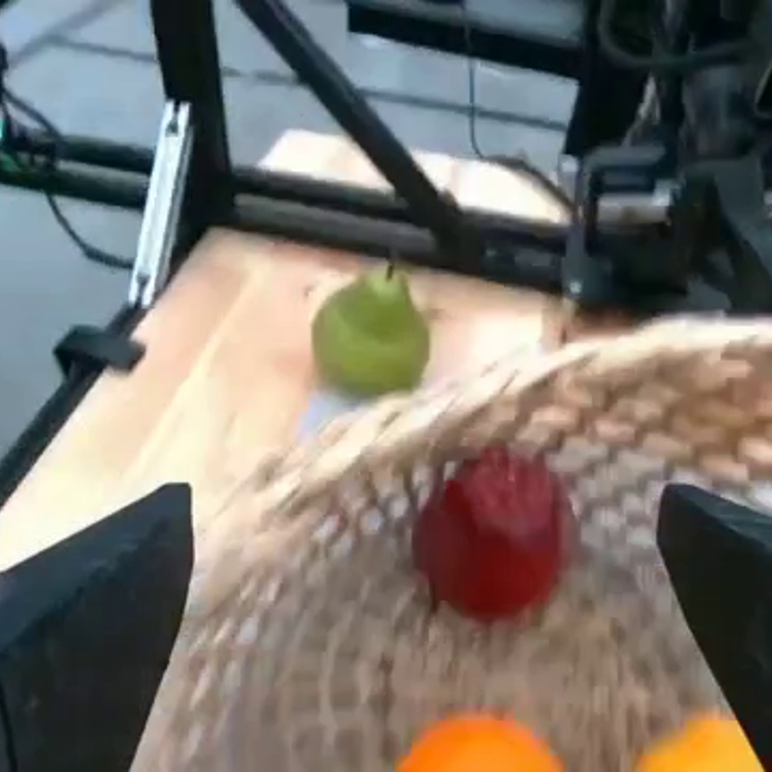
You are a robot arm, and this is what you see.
Operator: the red fruit located at 492,532, width
Reply in plain English.
Robot: 6.9 cm
Operator: What distance is the red fruit located at 492,532 from the camera at? Reply in plain English.
Robot: 30.5 cm from the camera.
